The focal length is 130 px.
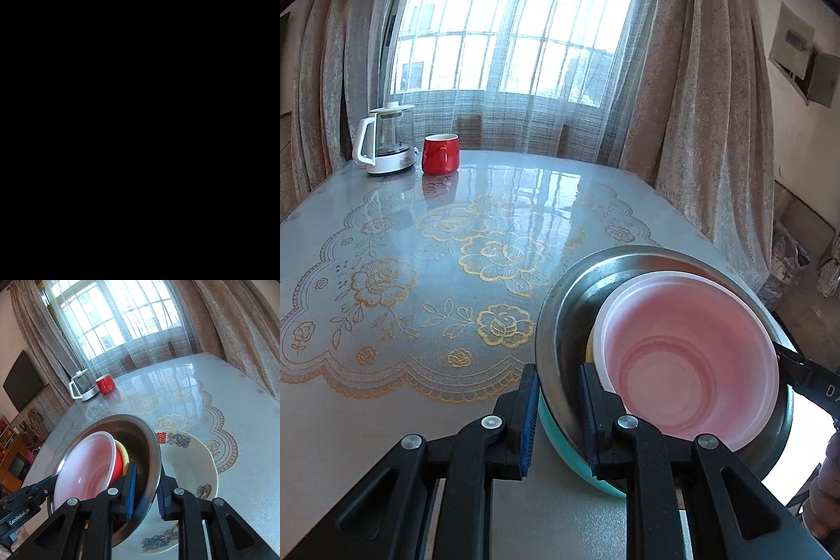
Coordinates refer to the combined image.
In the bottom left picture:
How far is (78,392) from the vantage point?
695 millimetres

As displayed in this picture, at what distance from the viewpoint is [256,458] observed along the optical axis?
6.12 inches

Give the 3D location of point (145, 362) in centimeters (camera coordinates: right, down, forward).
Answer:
(4.4, -47.8, 103.4)

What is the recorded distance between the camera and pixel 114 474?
0.104 m

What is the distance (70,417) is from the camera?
2.141 feet

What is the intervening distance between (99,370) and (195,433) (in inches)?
42.35

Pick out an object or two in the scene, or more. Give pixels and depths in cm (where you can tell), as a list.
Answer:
- white floral plate (192, 467): 15.9 cm
- lace-patterned table (255, 463)
- yellow bowl (124, 454): 12.3 cm

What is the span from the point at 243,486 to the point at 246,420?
0.154m

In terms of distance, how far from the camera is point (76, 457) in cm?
17.2

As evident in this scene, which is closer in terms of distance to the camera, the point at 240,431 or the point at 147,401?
the point at 240,431

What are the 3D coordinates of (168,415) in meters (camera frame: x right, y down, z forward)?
(0.076, -0.013, 0.344)

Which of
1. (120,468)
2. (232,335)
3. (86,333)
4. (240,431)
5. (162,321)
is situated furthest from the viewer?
(86,333)

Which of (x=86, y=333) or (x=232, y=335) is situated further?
(x=86, y=333)

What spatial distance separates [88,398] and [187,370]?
54.5 centimetres

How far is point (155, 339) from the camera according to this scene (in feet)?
2.985

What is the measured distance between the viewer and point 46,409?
4.904 ft

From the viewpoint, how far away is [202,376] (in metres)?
0.442

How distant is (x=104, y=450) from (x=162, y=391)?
0.356 m
